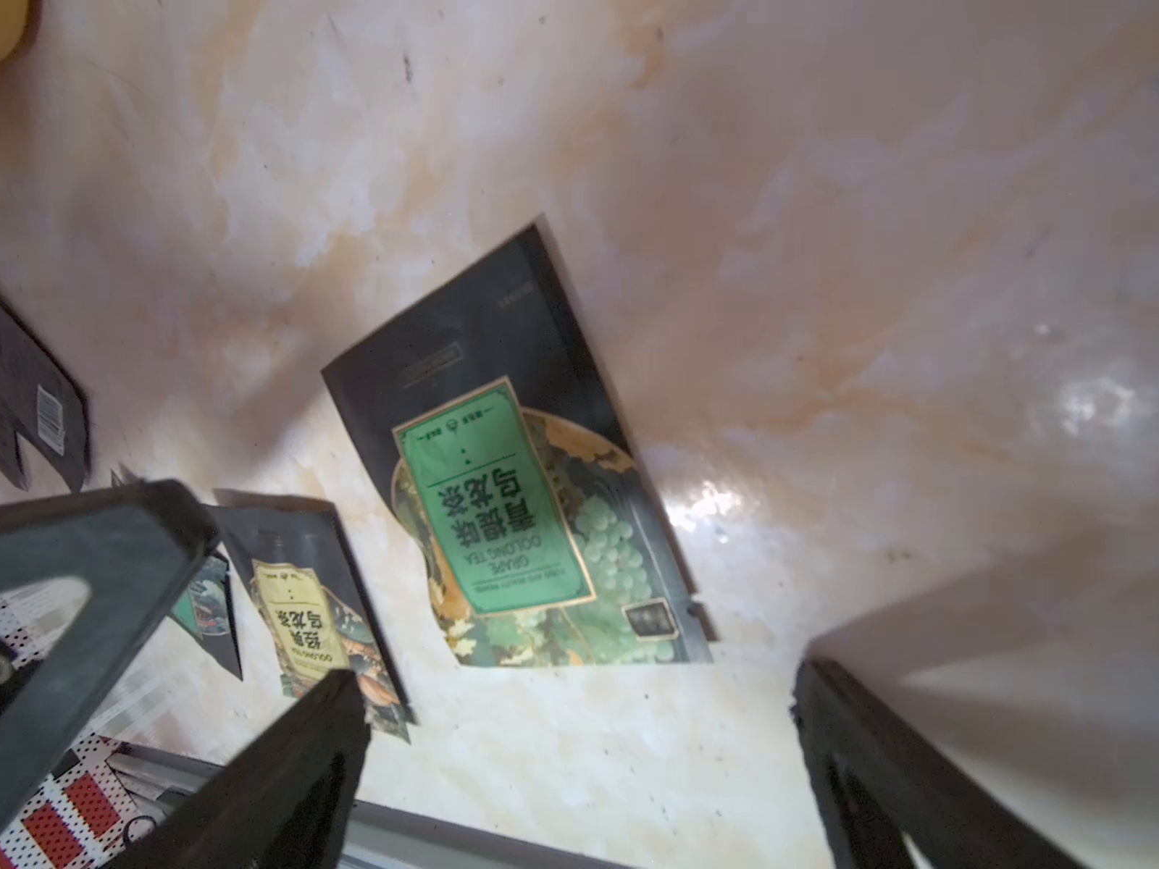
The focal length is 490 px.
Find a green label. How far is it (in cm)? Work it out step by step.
Location: (469, 454)
Edge pixels: (449, 404), (530, 607)
Span in pixels = √((530 − 449)² + (607 − 404)²) = 219 px
Actual span ≈ 5.3 cm
Depth = focal length × actual span ÷ span in pixels = 490 × 5.3 ÷ 219 = 11.9 cm
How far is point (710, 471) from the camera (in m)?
0.093
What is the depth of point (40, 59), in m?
0.151
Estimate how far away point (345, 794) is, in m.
0.092
